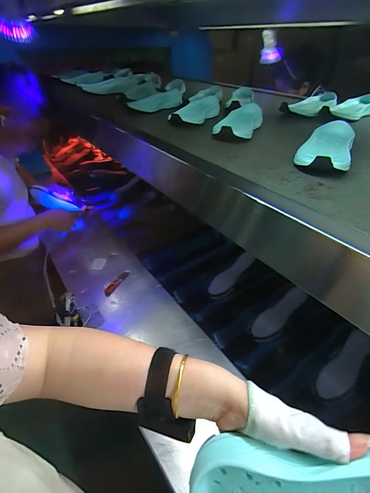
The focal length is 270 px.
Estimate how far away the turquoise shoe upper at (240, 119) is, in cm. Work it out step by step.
Endpoints: (213, 126), (261, 126)
Physical size ≈ 11.6 cm
Size in pixels = 261 - 213 = 48 px
Depth = focal length * physical size / size in pixels = 270 * 11.6 / 48 = 65.2 cm
